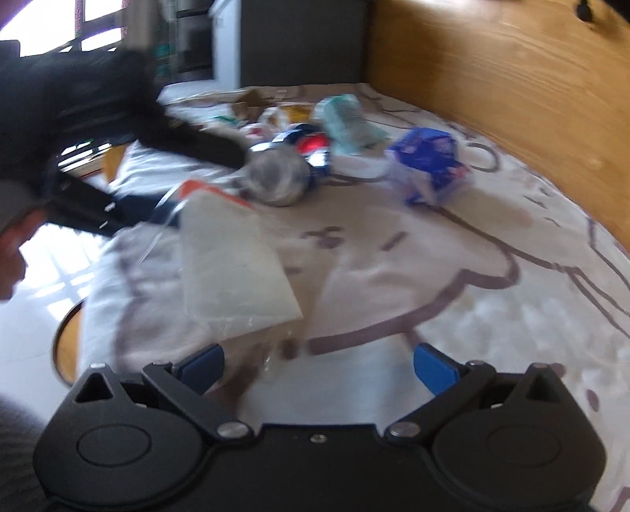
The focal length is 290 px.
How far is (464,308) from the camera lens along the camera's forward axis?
7.26 inches

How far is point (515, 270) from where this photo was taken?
216mm

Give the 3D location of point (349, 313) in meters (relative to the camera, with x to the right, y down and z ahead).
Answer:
(0.017, 0.024, 0.179)

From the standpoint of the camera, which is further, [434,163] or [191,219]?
[434,163]

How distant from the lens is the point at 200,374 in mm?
100

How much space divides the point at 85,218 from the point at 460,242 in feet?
0.92

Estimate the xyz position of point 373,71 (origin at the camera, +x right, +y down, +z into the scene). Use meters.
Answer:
(0.140, -0.554, 0.656)

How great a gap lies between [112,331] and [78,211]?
0.254ft

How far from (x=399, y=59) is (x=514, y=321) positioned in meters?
0.68

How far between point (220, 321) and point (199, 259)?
0.04 meters

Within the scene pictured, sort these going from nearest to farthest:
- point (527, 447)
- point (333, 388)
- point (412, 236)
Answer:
point (527, 447) < point (333, 388) < point (412, 236)

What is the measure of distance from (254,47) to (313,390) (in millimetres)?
734

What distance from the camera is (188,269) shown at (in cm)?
15.4

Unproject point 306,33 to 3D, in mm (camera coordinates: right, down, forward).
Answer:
(-40, -598, 549)

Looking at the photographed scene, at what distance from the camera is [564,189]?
330 mm

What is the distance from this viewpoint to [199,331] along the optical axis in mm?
159

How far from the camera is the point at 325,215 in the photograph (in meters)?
0.25

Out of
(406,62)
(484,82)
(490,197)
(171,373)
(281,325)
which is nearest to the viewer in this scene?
(171,373)

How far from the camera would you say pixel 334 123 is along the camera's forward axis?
1.193ft

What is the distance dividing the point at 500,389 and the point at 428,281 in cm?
13.4

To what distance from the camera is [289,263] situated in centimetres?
20.8

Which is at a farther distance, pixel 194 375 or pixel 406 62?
pixel 406 62

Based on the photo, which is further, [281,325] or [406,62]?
[406,62]
